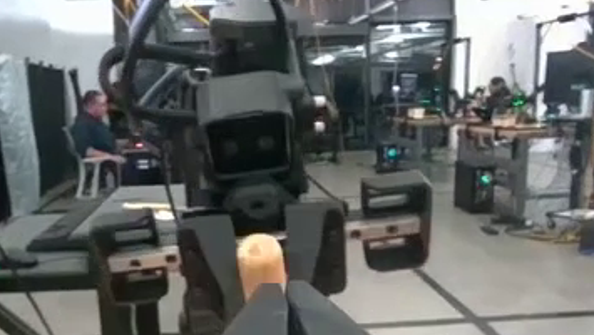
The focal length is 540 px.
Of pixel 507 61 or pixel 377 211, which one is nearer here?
pixel 377 211

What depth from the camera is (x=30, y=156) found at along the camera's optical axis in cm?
513.3

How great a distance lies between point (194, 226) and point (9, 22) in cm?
644.3

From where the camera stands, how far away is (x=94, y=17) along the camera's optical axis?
611.1 centimetres

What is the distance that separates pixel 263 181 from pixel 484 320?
10.188 feet

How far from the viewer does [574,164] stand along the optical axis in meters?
4.755

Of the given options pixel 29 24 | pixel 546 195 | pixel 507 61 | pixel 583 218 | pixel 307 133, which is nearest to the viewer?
pixel 307 133

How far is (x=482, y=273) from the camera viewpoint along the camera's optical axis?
3.876m

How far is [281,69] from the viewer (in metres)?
0.331

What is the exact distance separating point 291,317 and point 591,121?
4988mm

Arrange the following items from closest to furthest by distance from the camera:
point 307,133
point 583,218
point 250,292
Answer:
point 250,292
point 307,133
point 583,218

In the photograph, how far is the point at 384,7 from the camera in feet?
21.224

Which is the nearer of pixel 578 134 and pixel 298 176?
pixel 298 176

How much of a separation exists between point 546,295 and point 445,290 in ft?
1.895

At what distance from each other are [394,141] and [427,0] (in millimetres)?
1624

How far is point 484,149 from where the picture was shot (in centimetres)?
591.3

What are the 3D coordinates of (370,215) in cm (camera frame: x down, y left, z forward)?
(2.8, -4.0, 31.2)

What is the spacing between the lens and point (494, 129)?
552.0 centimetres

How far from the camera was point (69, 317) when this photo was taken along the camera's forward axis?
3063 mm

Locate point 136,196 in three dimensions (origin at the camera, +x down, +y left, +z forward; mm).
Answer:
(83, 457, 1493)

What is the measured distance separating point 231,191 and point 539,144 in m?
5.668

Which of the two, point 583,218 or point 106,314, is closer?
point 106,314

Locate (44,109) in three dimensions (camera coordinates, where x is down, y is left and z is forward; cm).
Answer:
(-61.1, 265.8, 547.5)
